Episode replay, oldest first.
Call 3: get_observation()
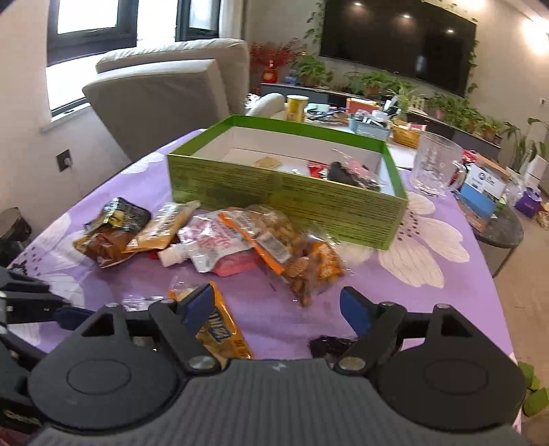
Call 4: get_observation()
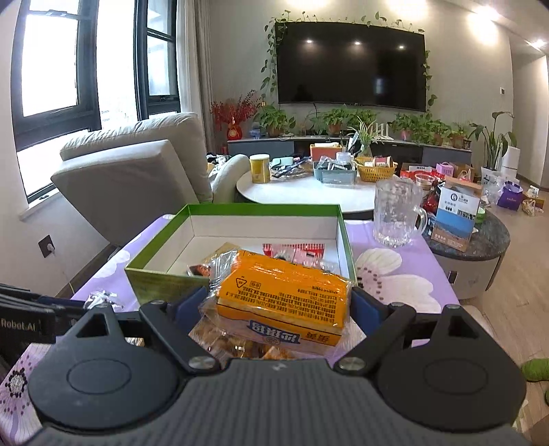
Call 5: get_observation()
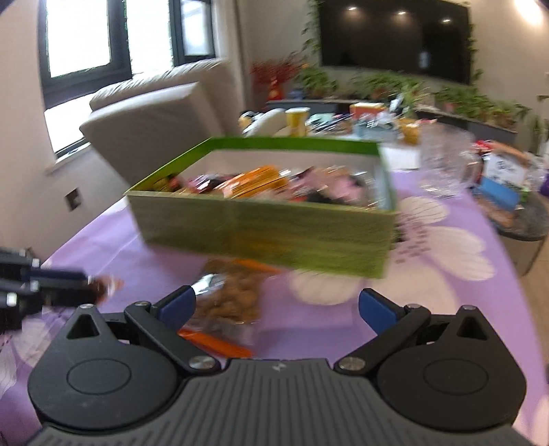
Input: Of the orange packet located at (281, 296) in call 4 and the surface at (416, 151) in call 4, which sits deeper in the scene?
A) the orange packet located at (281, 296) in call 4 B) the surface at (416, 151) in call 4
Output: B)
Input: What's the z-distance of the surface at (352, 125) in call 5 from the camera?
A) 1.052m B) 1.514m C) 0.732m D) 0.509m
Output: A)
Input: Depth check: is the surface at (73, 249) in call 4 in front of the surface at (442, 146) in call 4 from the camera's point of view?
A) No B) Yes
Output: B)
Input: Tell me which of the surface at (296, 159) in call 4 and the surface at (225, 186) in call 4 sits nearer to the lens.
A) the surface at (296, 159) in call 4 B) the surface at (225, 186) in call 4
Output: B)
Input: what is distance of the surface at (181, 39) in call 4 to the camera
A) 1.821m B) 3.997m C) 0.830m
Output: A)
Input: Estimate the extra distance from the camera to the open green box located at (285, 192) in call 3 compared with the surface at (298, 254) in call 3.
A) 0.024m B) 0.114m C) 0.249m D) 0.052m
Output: D)
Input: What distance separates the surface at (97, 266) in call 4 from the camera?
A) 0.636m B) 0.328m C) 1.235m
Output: C)
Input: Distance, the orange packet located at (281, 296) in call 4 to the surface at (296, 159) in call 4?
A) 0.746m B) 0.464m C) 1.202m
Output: C)
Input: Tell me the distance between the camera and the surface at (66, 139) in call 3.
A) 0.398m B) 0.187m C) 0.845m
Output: C)
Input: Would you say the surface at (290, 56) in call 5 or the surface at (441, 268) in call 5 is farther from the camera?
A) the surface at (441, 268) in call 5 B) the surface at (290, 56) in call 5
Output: B)
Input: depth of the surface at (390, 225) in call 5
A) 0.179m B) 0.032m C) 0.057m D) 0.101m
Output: A)
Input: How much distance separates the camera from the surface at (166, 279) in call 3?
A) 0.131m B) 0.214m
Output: B)
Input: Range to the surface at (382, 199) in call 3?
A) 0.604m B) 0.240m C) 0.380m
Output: B)
